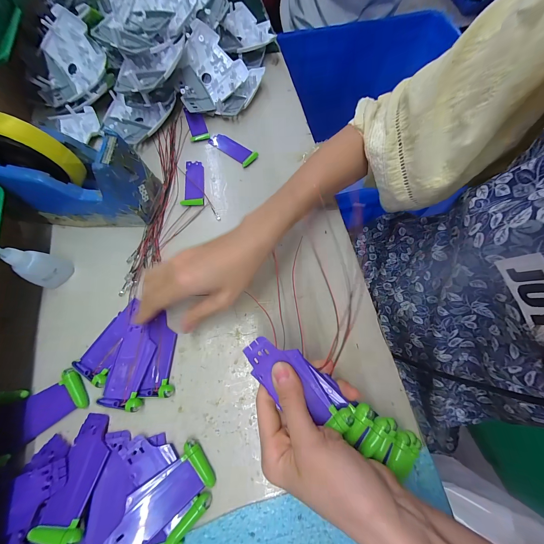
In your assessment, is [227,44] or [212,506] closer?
[212,506]

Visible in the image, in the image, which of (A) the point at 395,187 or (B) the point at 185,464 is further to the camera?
(A) the point at 395,187

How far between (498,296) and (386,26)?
0.731 meters

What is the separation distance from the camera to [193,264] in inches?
8.63

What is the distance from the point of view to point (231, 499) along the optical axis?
0.733 feet

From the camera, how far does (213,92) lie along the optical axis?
0.386 metres

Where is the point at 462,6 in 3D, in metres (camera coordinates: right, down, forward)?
(1.159, -1.611, 1.453)

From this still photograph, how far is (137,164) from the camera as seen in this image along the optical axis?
0.288m

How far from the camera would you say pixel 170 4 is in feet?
1.191

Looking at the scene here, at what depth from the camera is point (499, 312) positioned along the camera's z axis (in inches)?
8.25

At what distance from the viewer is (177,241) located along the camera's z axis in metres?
0.313

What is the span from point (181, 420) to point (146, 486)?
5.4 centimetres

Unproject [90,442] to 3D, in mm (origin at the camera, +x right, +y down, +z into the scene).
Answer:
(-173, 162, 228)

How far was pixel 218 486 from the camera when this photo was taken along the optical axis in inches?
8.87

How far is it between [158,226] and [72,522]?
295 mm

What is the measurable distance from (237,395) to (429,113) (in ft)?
1.084

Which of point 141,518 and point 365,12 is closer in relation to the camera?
point 141,518

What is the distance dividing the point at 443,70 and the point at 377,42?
566 millimetres

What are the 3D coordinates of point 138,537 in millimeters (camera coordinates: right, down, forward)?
(-109, 216, 194)

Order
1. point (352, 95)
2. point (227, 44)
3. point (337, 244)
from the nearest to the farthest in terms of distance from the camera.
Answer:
1. point (337, 244)
2. point (227, 44)
3. point (352, 95)

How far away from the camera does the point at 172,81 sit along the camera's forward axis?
36.2cm

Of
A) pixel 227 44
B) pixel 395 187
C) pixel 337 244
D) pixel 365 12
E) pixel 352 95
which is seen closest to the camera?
pixel 395 187

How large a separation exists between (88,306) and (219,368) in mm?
174
